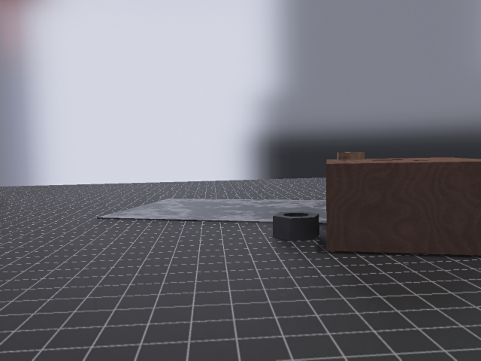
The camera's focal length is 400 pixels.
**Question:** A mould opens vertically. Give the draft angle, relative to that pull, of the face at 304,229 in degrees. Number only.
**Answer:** 0

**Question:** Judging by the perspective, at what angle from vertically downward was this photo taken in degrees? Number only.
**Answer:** 86

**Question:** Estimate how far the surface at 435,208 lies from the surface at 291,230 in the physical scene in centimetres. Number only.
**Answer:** 11.8

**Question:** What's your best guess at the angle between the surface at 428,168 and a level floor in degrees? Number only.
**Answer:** 90

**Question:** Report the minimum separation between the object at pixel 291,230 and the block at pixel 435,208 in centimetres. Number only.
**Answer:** 0.7

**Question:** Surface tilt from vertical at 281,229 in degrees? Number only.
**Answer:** 0

